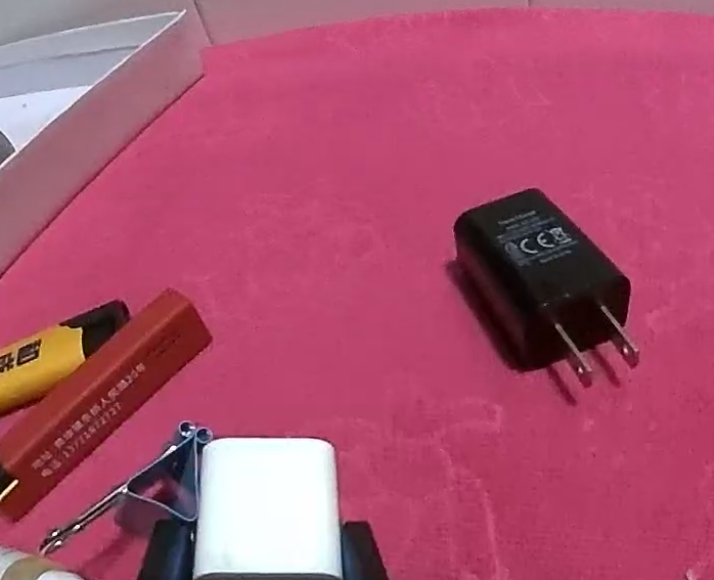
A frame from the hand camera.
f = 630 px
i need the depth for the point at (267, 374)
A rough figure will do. The camera sees the point at (267, 374) at a depth of 17 cm.
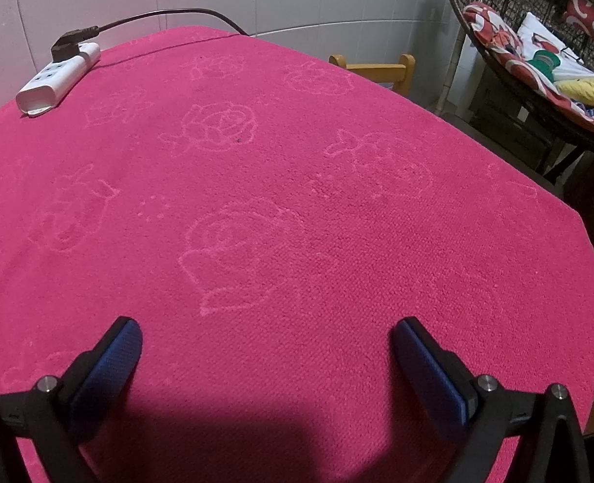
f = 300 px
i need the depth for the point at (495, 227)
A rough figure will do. The camera sees the point at (495, 227) at a depth of 15 cm.
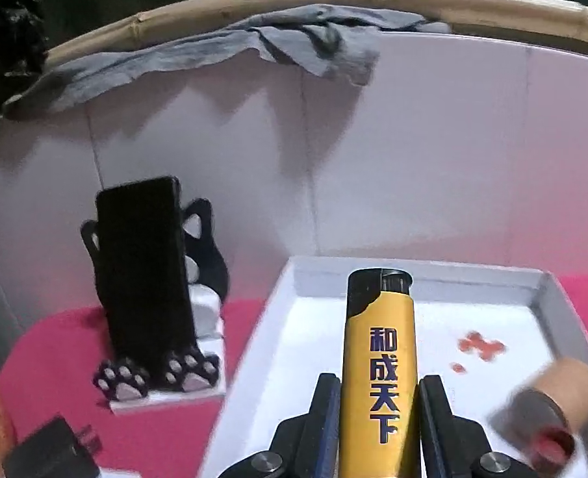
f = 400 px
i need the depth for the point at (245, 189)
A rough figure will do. The camera sees the point at (245, 189) at a depth of 35 cm.
